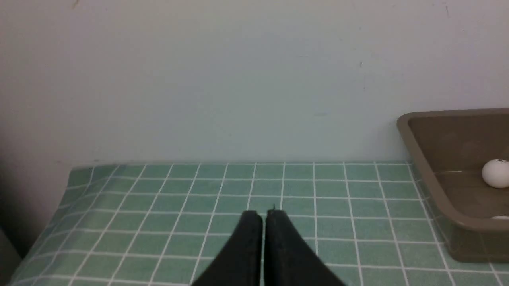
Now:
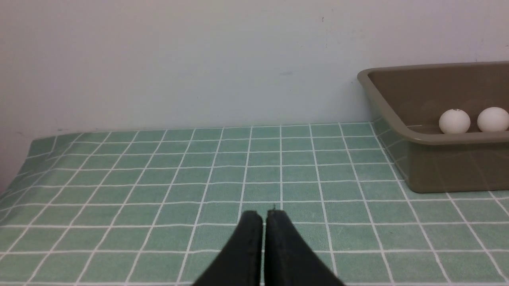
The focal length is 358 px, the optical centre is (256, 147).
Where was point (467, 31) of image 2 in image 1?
out of view
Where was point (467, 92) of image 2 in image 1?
out of view
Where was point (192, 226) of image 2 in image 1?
hidden
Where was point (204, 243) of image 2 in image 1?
out of view
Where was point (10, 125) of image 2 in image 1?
[50, 154]
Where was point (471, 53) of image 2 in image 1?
out of view
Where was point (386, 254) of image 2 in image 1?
out of view
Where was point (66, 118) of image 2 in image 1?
[104, 150]
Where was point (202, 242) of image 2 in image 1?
out of view
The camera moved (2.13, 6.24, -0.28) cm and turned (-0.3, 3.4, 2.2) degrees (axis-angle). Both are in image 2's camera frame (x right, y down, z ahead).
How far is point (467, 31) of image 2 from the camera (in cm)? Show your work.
Match in image 1: out of view, so can't triangulate
Depth by eye ≈ 52.9 cm
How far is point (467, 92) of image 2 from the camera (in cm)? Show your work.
Match in image 1: out of view, so can't triangulate
Depth by eye ≈ 55.3 cm
